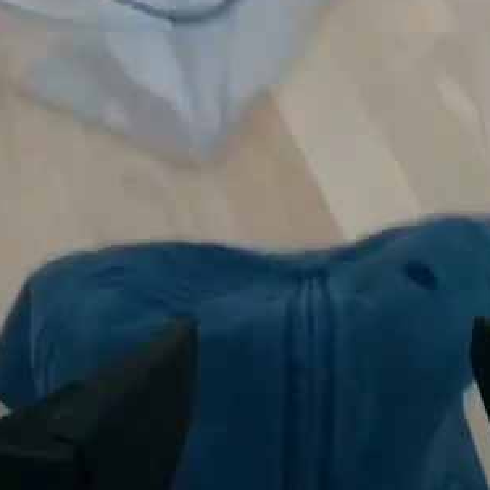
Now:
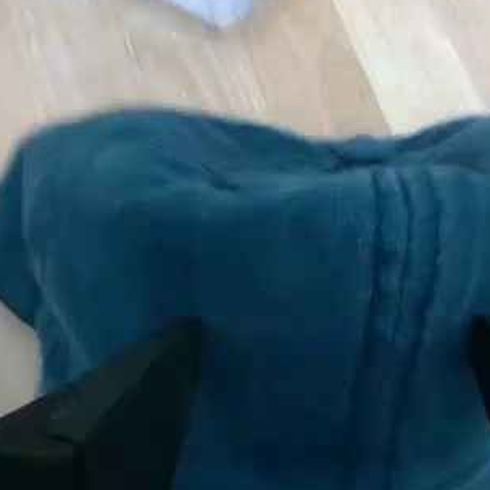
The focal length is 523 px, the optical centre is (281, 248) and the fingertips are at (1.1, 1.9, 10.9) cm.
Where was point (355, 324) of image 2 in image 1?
[276, 424]
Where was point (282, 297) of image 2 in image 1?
[225, 403]
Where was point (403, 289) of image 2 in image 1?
[311, 395]
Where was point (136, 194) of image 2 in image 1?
[115, 327]
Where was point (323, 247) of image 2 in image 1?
[248, 366]
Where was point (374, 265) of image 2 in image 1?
[287, 378]
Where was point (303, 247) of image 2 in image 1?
[234, 366]
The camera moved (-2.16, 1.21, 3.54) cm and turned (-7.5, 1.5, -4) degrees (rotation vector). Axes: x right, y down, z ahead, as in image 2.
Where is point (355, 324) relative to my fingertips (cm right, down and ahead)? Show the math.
Match in image 1: (276, 424)
Lens distortion: small
Corrected for the turn = (276, 424) rotated by (7.5, -1.5, 4) degrees = (253, 350)
Disparity in x = 253 - 355 = -102 px
Pixels from centre = 253 - 281 = -28 px
Depth = (focal length * move right - pixels from centre * move ahead) / disparity = (523 * (-2.16) - (-28) * 3.54) / (-102) = (-1129.68 - (-99.12)) / (-102) = -1030.56 / (-102) = 10.1 cm
Right of the camera = (x - centre x) * depth / focal length = (355 - 281) * 10.1 / 523 = 1.4 cm
Down from the camera = (y - centre y) * depth / focal length = (324 - 248) * 10.1 / 523 = 1.5 cm
Offset = (right, down, depth) - fingertips = (1.4, 1.5, 10.1) - (1.1, 1.9, 10.9) = (0.3, -0.4, -0.8) cm
Between the fingers? yes
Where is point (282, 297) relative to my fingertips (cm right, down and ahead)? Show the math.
Match in image 1: (225, 403)
Lens distortion: small
Corrected for the turn = (225, 403) rotated by (7.5, -1.5, 4) degrees = (205, 327)
Disparity in x = 205 - 282 = -77 px
Pixels from centre = 205 - 281 = -76 px
Depth = (focal length * move right - pixels from centre * move ahead) / disparity = (523 * (-2.16) - (-76) * 3.54) / (-77) = (-1129.68 - (-269.04)) / (-77) = -860.64 / (-77) = 11.2 cm
Right of the camera = (x - centre x) * depth / focal length = (282 - 281) * 11.2 / 523 = 0.0 cm
Down from the camera = (y - centre y) * depth / focal length = (297 - 248) * 11.2 / 523 = 1.0 cm
Offset = (right, down, depth) - fingertips = (0.0, 1.0, 11.2) - (1.1, 1.9, 10.9) = (-1.1, -0.9, 0.3) cm
Between the fingers? maybe
